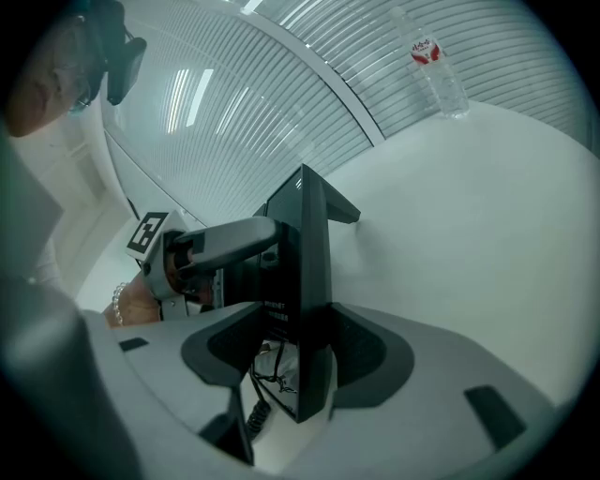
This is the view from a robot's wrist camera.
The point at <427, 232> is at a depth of 11.6 cm.
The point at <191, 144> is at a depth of 46.9 cm.
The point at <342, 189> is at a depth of 29.5 cm.
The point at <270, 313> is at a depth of 10.4 cm.
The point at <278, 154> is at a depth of 44.4 cm.
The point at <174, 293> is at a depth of 10.3 cm.
